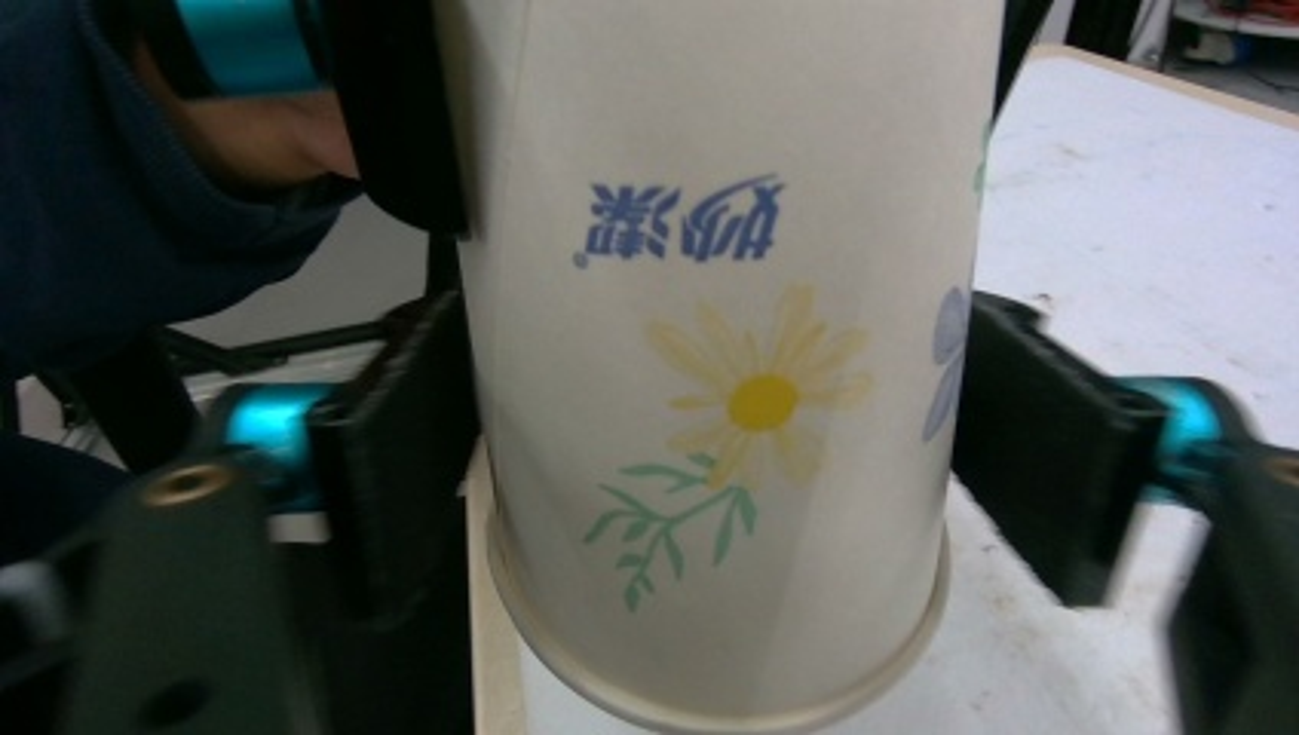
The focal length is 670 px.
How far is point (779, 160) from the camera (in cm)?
6.4
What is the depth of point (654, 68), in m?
0.062
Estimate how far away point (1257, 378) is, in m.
0.256
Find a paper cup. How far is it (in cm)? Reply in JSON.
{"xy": [724, 145], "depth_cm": 6.4}
